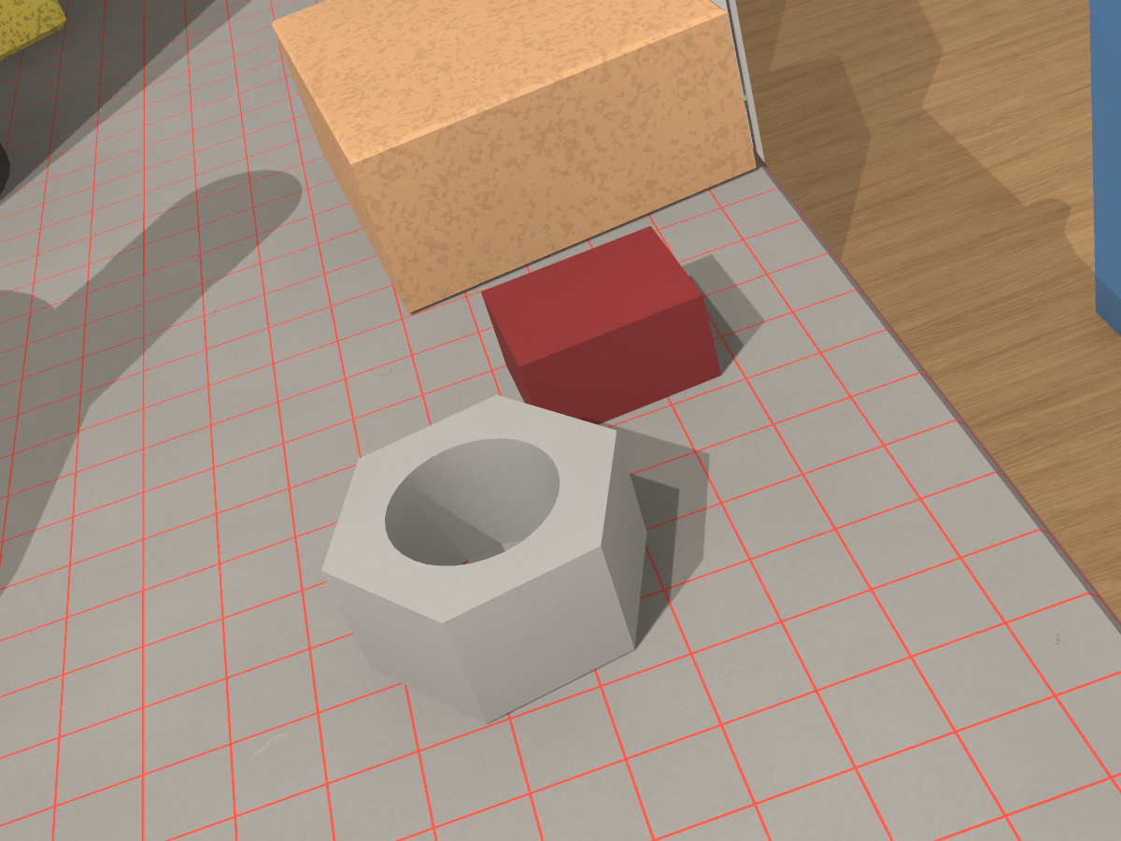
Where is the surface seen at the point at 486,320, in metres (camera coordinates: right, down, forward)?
(-0.014, -0.018, 0.266)

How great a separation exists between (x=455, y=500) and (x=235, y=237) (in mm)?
127

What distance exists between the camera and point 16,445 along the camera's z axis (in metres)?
0.273

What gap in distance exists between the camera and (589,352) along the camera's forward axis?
0.743 feet

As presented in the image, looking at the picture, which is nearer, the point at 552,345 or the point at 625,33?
the point at 552,345

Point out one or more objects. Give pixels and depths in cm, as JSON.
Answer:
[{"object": "nut", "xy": [508, 599], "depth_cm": 18.2}]

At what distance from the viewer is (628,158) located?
27.1 centimetres

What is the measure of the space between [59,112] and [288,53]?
0.413 ft

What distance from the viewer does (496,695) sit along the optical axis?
0.625 ft

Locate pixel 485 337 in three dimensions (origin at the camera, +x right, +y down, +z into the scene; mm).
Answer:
(-14, -15, 262)

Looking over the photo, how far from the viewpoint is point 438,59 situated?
27.5 centimetres

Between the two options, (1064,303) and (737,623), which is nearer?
(737,623)

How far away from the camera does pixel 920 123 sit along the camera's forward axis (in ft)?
6.258

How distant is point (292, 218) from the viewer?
315mm

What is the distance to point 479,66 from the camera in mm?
268

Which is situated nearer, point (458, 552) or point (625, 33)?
point (458, 552)

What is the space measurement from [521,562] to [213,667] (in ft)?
0.189

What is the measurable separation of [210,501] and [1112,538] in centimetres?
119.1
